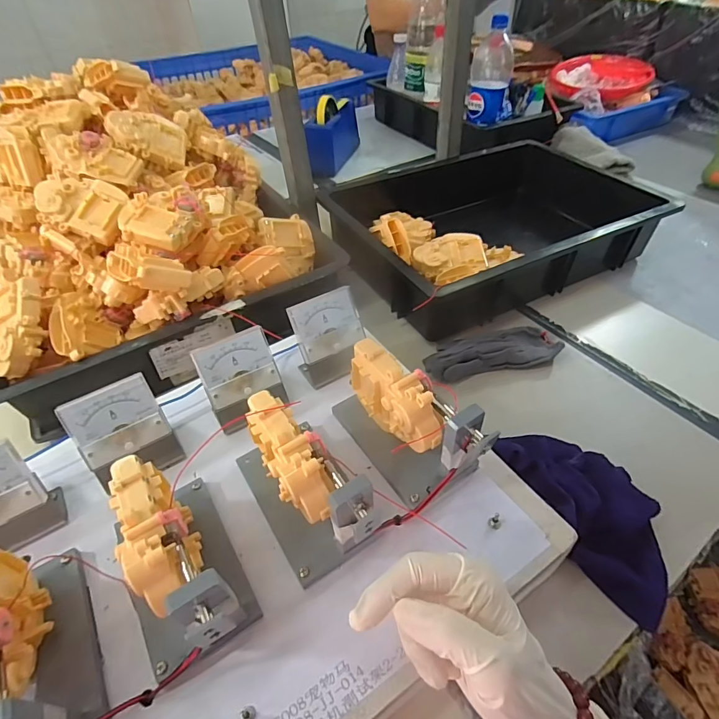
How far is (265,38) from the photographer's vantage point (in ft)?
1.654

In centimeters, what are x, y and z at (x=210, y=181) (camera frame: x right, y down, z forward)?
(-21.9, -26.1, 63.5)

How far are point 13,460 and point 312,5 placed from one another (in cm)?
238.7

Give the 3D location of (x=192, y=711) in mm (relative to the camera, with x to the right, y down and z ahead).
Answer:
(-100, 212, 261)

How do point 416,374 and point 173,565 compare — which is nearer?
point 173,565

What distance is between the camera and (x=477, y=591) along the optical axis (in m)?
0.228

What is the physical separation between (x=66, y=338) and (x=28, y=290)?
0.210 ft

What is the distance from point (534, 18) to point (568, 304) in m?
1.147

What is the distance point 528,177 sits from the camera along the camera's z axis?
2.668ft

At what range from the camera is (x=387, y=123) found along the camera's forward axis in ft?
3.659

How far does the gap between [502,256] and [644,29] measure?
0.981m

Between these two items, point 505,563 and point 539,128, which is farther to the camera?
point 539,128

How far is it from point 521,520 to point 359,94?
4.273 feet

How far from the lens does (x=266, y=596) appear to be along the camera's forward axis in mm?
299

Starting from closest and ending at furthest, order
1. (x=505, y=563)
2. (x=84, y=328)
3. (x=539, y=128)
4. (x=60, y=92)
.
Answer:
(x=505, y=563) → (x=84, y=328) → (x=60, y=92) → (x=539, y=128)

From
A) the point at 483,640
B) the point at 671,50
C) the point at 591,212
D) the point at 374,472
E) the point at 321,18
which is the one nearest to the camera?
the point at 483,640

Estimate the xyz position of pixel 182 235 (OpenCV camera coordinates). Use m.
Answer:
(-0.195, -0.136, 0.475)

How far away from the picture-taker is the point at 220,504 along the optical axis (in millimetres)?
346

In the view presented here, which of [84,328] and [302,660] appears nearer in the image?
[302,660]

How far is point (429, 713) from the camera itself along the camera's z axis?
0.300 metres

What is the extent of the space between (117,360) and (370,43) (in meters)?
1.420

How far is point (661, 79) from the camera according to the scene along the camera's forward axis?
1.107 meters

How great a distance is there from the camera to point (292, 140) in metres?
0.580
